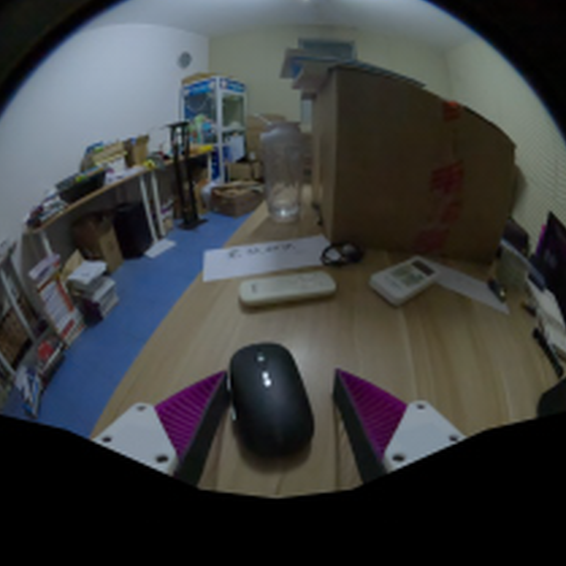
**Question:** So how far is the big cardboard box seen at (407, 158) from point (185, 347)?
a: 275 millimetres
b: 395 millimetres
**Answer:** b: 395 millimetres

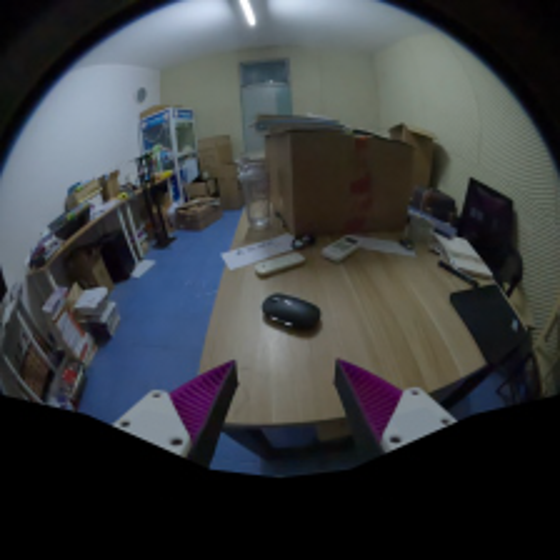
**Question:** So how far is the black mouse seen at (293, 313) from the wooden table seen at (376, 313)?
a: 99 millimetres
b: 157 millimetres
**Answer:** b: 157 millimetres

